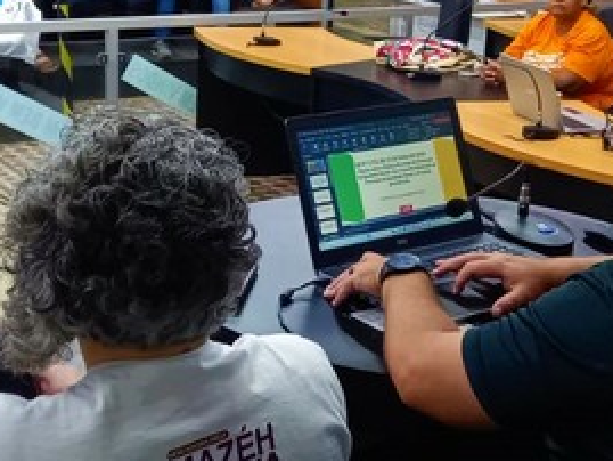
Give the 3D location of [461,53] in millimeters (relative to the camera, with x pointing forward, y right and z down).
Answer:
(5008, 631, -721)

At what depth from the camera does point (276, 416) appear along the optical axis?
3.99 feet

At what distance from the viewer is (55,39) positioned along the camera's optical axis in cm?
527

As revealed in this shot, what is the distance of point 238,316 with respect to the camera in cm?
213

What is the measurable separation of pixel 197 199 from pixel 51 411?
240 mm

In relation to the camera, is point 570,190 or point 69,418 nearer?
point 69,418

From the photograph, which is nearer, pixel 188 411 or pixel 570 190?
pixel 188 411

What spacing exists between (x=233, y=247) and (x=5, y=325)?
246 mm

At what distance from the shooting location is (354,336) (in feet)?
6.73

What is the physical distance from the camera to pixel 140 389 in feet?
3.76

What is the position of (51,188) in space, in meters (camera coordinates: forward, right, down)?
(1.18, -0.25, -0.04)

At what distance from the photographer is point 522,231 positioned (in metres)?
2.47

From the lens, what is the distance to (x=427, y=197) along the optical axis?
236 cm

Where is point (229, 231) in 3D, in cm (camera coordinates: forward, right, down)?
(121, -8, 0)

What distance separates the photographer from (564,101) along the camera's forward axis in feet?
14.1

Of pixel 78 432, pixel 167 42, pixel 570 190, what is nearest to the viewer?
pixel 78 432

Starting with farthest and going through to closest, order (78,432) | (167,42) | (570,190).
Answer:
1. (167,42)
2. (570,190)
3. (78,432)

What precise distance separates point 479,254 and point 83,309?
3.82ft

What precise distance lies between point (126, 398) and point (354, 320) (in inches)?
37.0

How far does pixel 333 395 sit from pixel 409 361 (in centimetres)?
51

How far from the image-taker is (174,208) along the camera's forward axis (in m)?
1.16

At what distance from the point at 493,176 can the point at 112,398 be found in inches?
108
